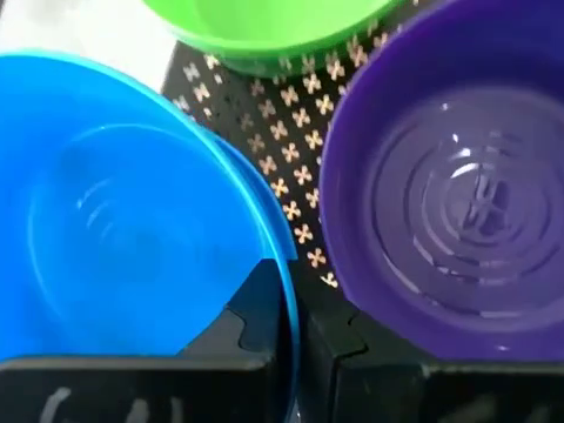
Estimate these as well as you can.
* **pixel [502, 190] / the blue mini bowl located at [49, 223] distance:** 0.166 meters
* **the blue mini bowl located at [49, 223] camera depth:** 0.131 meters
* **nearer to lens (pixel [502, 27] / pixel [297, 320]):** pixel [297, 320]
